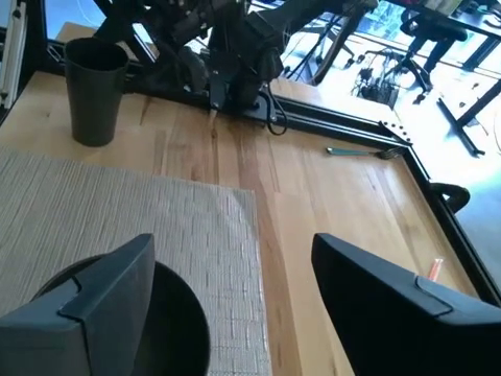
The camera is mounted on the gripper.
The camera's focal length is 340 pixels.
1. How far should the jaws open to grab the cup near x=97, y=89, in centimetres? Roughly is fine. Spell it out.
seven centimetres
2. I'd like the distance from the camera to the cup near x=97, y=89. Use centimetres. Roughly is fine. Spell it out.
forty-three centimetres
3. How far off is the fork near x=367, y=151 from whoever took this picture, in centimetres? Roughly is fine. Spell it out.
sixty-nine centimetres
